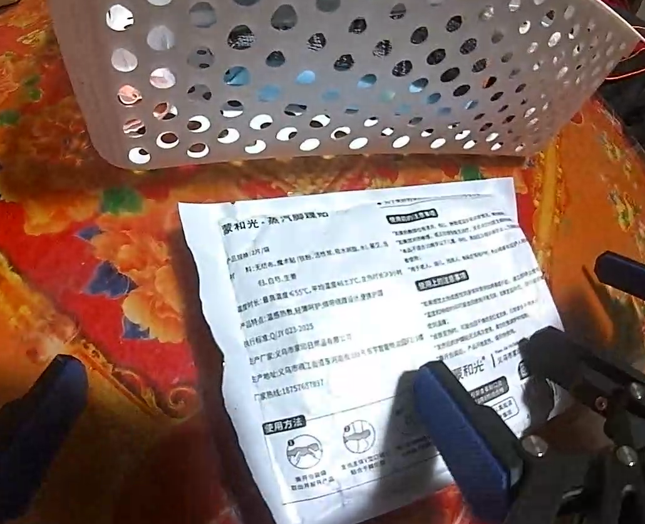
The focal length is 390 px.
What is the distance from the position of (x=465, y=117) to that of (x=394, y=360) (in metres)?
0.11

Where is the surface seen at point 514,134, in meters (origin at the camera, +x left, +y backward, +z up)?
(-0.109, -0.187, 0.068)

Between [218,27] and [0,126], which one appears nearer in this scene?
[218,27]

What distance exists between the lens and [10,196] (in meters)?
0.13

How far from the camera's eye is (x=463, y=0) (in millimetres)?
94

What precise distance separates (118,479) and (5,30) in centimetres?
33.6

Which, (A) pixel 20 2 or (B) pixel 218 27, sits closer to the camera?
(B) pixel 218 27

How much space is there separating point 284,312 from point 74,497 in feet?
0.31

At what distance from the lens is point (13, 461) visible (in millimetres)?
54

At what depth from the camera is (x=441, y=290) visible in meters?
0.13

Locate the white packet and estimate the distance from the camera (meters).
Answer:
[377,330], 0.123 meters

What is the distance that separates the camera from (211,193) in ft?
0.50

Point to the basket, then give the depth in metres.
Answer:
(310, 42), 0.104 metres

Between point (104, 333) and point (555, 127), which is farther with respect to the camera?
point (555, 127)

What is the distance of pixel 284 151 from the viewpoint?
151 millimetres

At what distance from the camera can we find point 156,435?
0.352 feet

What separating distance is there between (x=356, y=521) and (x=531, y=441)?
0.06 meters

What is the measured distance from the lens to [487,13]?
0.328ft

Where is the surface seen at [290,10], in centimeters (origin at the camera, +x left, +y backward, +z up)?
(0.6, -9.0, 6.9)
